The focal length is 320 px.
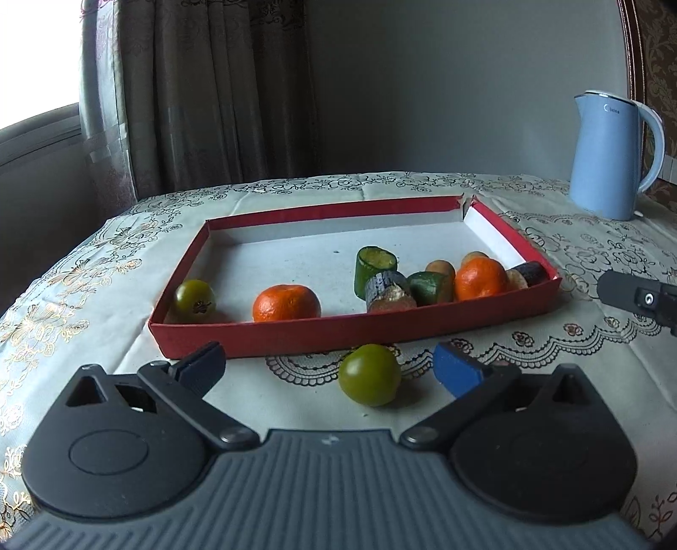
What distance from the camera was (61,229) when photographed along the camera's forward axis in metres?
0.58

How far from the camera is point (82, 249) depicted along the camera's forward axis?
16.00 inches

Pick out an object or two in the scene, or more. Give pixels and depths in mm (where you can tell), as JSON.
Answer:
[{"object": "light blue kettle", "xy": [613, 156]}, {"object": "shallow red tray", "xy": [338, 335], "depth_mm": 194}, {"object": "cut green cylinder", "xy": [375, 263], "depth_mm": 239}, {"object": "green fruit", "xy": [194, 293], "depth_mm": 219}]

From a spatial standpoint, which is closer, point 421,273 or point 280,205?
point 421,273

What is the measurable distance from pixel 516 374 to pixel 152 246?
0.42 m

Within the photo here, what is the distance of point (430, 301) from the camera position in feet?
0.71

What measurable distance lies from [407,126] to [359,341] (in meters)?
1.09

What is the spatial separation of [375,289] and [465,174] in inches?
20.32

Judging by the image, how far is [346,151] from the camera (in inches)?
48.82

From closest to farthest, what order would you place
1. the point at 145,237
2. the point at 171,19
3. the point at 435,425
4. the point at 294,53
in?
1. the point at 435,425
2. the point at 145,237
3. the point at 171,19
4. the point at 294,53

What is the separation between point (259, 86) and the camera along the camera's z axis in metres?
0.98

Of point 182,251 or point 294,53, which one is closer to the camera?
point 182,251

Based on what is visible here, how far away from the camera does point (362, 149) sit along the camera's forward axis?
1209 millimetres

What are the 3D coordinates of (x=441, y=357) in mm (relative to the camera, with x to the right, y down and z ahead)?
(48, 39, 126)

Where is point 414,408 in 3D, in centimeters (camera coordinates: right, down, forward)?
(4.8, 8.0, 16.1)

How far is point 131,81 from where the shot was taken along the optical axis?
515mm

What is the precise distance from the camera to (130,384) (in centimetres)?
8.0

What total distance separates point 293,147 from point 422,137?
50.4 centimetres
